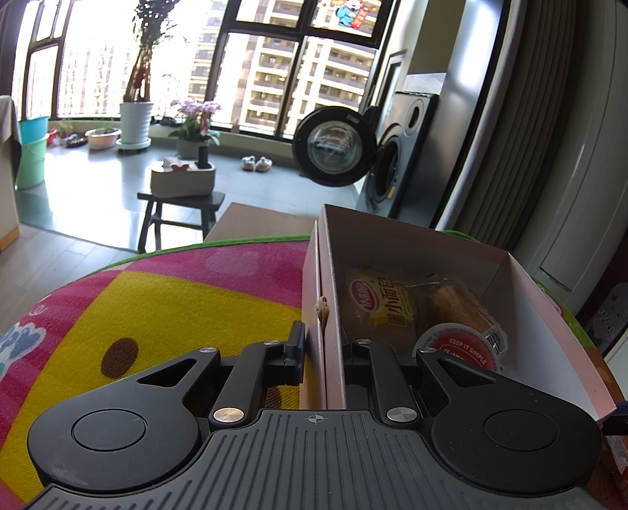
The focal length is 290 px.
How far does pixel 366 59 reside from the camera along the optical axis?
2117 mm

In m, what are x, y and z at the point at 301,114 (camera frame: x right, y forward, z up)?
(-0.133, 2.434, 1.351)

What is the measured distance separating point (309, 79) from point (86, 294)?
2676 mm

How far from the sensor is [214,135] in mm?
2295

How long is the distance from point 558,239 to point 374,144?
1.24 meters

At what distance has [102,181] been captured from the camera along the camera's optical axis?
4.612ft

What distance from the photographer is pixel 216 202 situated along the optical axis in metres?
0.97

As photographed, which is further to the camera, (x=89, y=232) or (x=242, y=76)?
(x=242, y=76)

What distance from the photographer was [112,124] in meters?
2.10

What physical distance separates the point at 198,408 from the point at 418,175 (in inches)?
46.97

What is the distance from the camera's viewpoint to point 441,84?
102.6 centimetres

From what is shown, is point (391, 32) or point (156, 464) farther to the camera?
point (391, 32)

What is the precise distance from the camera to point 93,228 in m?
1.04

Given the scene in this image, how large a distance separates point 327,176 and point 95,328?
1670mm

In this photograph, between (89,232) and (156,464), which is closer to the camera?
(156,464)

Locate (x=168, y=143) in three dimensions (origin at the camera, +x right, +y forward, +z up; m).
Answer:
(-1.260, 2.148, 1.029)

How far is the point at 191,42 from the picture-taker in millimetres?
1978
